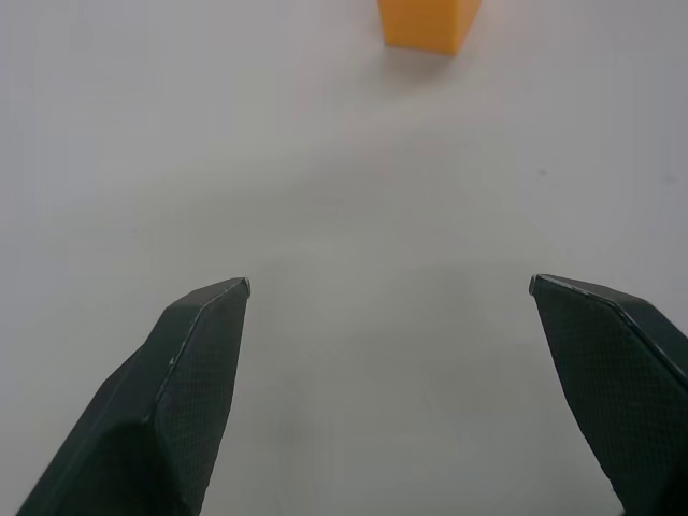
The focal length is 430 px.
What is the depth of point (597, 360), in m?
0.07
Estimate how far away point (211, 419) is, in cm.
7.3
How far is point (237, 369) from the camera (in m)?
0.09
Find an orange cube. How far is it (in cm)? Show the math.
Location: (429, 22)
Edge pixels: (382, 27), (469, 27)
Span in pixels = 469 − 382 = 87 px
Physical span ≈ 3.2 cm
Depth = focal length × physical span ÷ span in pixels = 430 × 3.2 ÷ 87 = 15.8 cm
